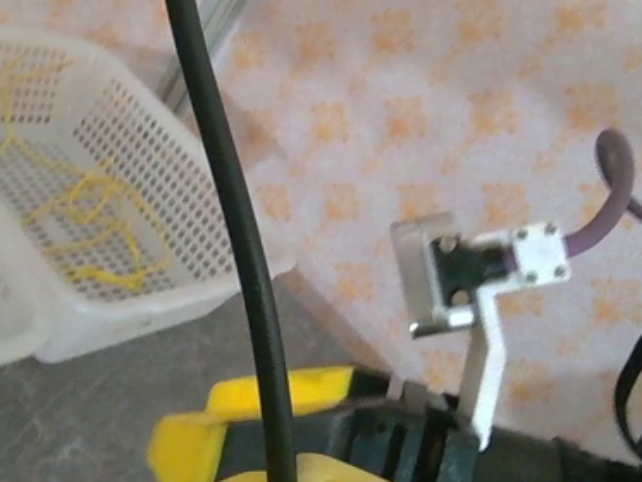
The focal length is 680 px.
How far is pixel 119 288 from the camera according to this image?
0.60 m

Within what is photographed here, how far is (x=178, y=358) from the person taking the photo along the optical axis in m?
0.58

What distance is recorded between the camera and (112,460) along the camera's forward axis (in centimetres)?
46.8

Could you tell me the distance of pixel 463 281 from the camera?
0.23m

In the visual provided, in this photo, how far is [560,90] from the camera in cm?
66.5

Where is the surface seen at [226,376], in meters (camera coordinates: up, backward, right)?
(-0.121, -0.603, -0.085)

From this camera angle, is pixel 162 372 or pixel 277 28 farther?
pixel 277 28

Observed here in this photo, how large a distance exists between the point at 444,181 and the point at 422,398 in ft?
1.72

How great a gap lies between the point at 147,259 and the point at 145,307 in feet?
0.69

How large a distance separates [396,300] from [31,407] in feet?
1.42

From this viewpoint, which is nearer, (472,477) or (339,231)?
(472,477)

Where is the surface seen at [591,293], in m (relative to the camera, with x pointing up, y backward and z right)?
(-0.052, -0.677, 0.265)

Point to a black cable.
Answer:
(226,142)

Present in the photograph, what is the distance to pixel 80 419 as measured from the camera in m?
0.48

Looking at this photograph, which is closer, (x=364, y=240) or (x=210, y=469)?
(x=210, y=469)

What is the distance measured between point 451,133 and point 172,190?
29.6 centimetres

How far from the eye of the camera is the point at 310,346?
71.5cm

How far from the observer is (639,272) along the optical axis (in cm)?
65.3
